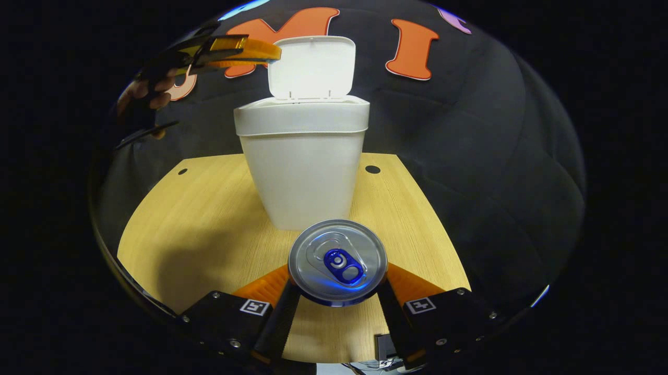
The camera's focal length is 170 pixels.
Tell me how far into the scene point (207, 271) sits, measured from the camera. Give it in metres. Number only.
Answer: 0.227
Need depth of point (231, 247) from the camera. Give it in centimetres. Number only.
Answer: 28.7
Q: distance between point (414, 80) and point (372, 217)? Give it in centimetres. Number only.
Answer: 48.8
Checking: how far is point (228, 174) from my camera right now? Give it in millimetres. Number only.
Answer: 505
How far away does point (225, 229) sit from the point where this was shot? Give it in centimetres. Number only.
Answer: 32.3
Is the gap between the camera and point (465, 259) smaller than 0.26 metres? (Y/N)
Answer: N
